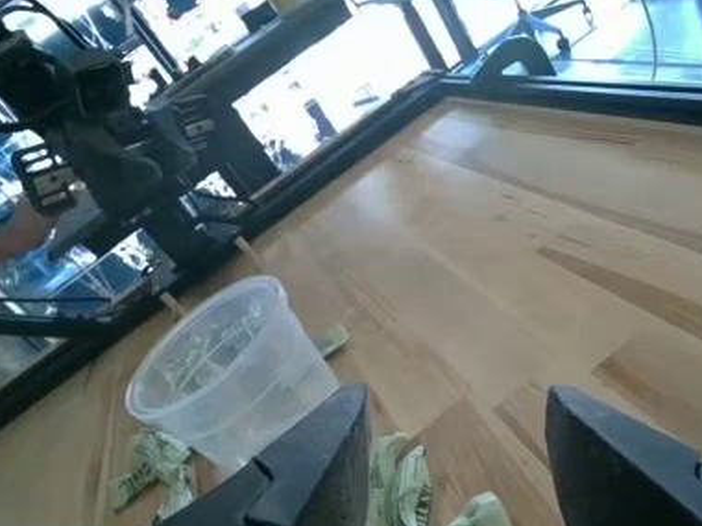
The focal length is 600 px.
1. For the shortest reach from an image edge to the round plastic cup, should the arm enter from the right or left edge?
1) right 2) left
2
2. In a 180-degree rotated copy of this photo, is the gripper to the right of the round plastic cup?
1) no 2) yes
1
